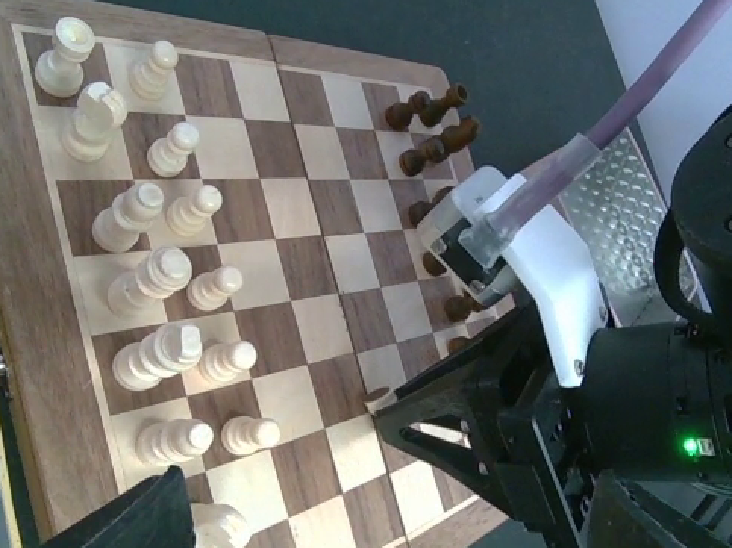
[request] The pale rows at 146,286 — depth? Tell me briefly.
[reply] It's roughly 20.7 cm from the lens.
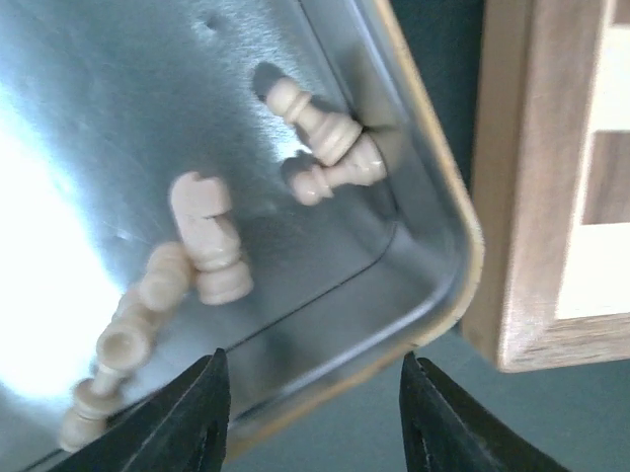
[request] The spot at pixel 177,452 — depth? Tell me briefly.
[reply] It's roughly 6.3 cm from the lens.
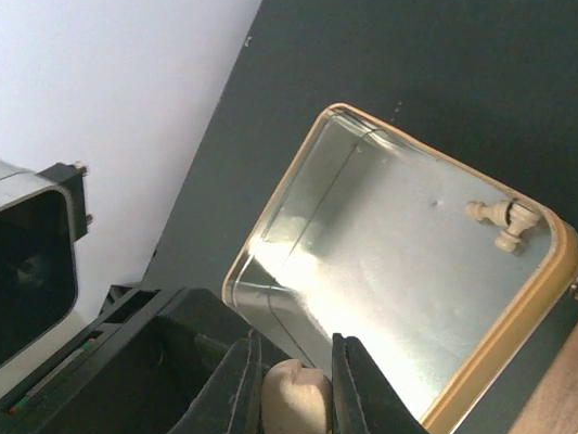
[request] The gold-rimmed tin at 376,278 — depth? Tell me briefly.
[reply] It's roughly 31.2 cm from the lens.
